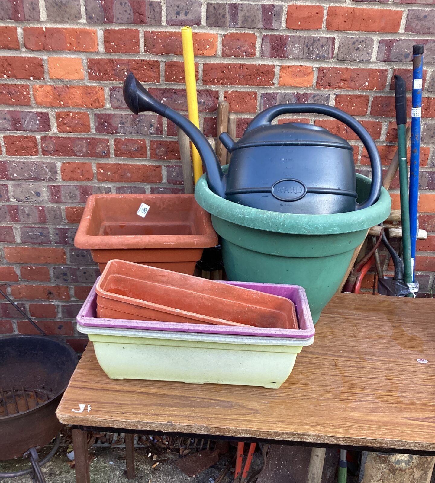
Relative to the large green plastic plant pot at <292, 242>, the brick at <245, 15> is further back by 1ft.
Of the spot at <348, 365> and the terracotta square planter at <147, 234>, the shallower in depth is the spot at <348, 365>.
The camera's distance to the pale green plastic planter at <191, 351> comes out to 4ft.
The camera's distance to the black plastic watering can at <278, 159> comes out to 4ft.
